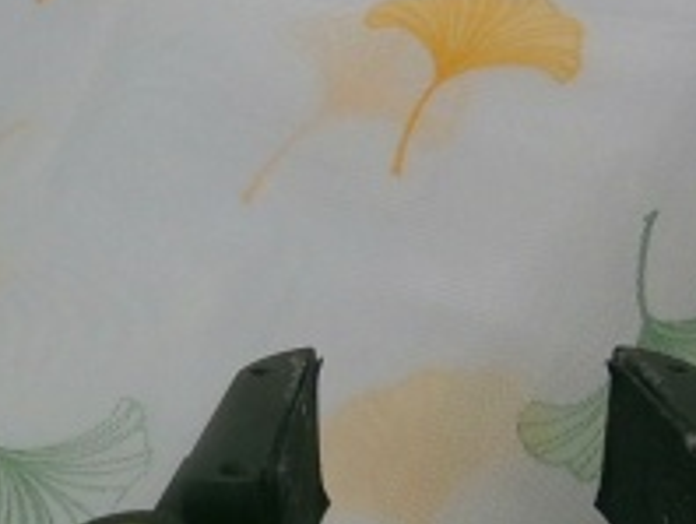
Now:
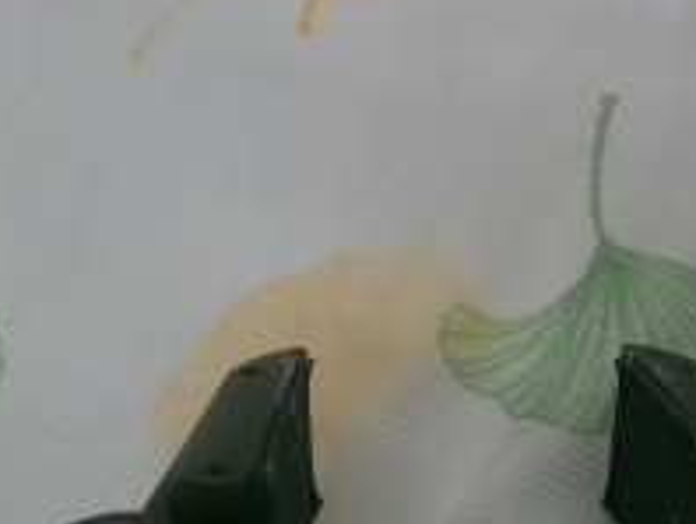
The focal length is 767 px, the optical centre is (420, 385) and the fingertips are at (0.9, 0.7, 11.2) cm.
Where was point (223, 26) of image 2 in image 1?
[324, 170]
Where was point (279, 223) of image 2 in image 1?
[376, 341]
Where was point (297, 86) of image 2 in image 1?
[389, 222]
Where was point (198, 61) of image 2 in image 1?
[304, 201]
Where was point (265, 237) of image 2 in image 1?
[364, 353]
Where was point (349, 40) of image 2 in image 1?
[433, 181]
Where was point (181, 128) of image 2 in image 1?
[290, 258]
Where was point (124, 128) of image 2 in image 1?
[243, 257]
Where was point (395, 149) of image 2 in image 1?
[473, 273]
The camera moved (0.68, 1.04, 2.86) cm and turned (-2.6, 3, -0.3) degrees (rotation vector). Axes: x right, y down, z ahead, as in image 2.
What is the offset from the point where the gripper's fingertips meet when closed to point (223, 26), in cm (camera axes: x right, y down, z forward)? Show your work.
Same point in image 1: (324, 170)
Lens distortion: small
Corrected for the turn = (324, 170) rotated by (2.6, -3, 0.3) degrees = (283, 129)
Disparity in y = 129 - 26 = 103 px
Pixels from centre = 129 - 385 = -256 px
Depth = (focal length * move down - pixels from centre * move ahead) / disparity = (767 * 1.04 - (-256) * 2.86) / 103 = (797.68 - (-732.16)) / 103 = 1529.84 / 103 = 14.9 cm
Right of the camera = (x - centre x) * depth / focal length = (223 - 420) * 14.9 / 767 = -3.8 cm
Down from the camera = (y - centre y) * depth / focal length = (26 - 385) * 14.9 / 767 = -7.0 cm
From the fingertips = (right, down, depth) - fingertips = (-3.8, -7.0, 14.9) - (0.9, 0.7, 11.2) = (-4.7, -7.7, 3.7) cm
If I closed now, would that point be between the fingertips? no
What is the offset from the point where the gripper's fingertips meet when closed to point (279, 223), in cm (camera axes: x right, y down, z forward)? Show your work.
Same point in image 1: (376, 341)
Lens distortion: small
Corrected for the turn = (376, 341) rotated by (2.6, -3, 0.3) degrees = (336, 305)
Disparity in y = 305 - 223 = 82 px
Pixels from centre = 305 - 385 = -80 px
Depth = (focal length * move down - pixels from centre * move ahead) / disparity = (767 * 1.04 - (-80) * 2.86) / 82 = (797.68 - (-228.8)) / 82 = 1026.48 / 82 = 12.5 cm
Right of the camera = (x - centre x) * depth / focal length = (279 - 420) * 12.5 / 767 = -2.3 cm
Down from the camera = (y - centre y) * depth / focal length = (223 - 385) * 12.5 / 767 = -2.6 cm
From the fingertips = (right, down, depth) - fingertips = (-2.3, -2.6, 12.5) - (0.9, 0.7, 11.2) = (-3.2, -3.3, 1.3) cm
If I closed now, would that point be between the fingertips? no
